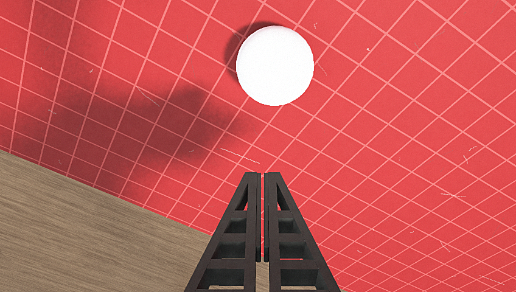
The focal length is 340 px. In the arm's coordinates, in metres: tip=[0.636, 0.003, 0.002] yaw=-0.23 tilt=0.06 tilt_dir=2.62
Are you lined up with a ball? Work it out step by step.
Ball: at (275, 65)
Where the gripper would land: (270, 88)
Offset right in the picture ≈ 0.002 m
Offset up in the picture ≈ 0.011 m
Picture right, in the arm's axes = (cos(yaw), sin(yaw)) = (cos(-0.23), sin(-0.23)) = (0.974, -0.228)
Picture up, in the arm's axes = (-sin(yaw), cos(yaw)) = (0.228, 0.974)
Move = offset right × picture right + offset up × picture up = 0.002 × (0.974, -0.228) + 0.011 × (0.228, 0.974) = (0.004, 0.010) m
New position = tip + move = (0.636, 0.003) + (0.004, 0.010) = (0.640, 0.013) m
Distance to move = √(0.004² + 0.010²) = 0.011 m
Lined up (within 0.02 m)? 0.011 < 0.02, so yes
